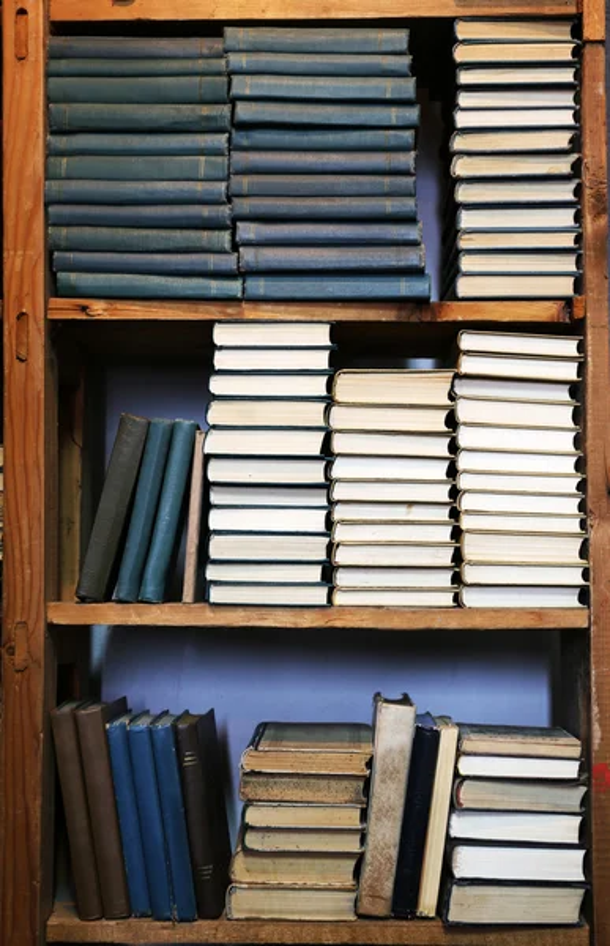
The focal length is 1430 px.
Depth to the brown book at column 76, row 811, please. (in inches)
About 58.5 in.
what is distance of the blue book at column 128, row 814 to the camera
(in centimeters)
About 148.8 cm.
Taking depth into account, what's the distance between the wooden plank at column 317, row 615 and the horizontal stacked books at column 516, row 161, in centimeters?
About 52.1 cm.
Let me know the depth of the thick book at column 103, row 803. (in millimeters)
About 1486 mm.
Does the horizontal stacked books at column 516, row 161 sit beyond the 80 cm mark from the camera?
Yes.
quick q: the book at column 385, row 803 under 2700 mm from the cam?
Yes.
